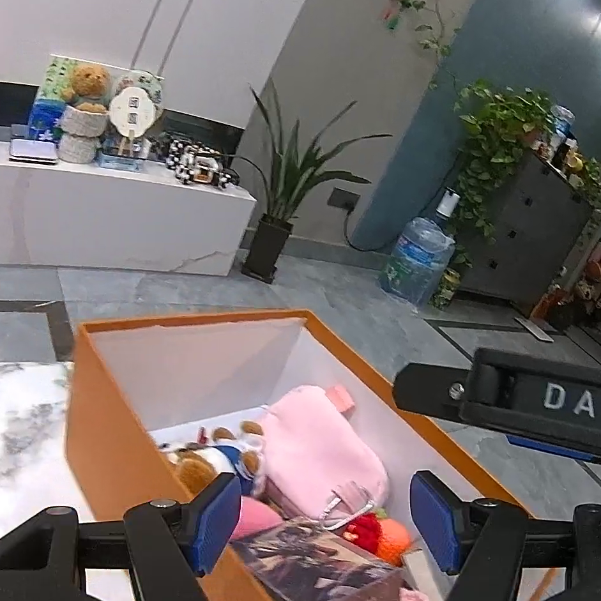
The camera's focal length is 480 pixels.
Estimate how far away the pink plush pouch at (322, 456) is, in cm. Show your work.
Physical span ≈ 7.9 cm
Endpoints: (275, 494), (354, 431)
Apparent span = √((354 - 275)² + (494 - 431)²) = 101 px
Distance = focal length · physical span / apparent span = 480 · 7.9 / 101 = 37.5 cm
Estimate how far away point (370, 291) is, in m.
2.152
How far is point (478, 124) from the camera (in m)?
2.023
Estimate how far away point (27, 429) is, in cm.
31.6
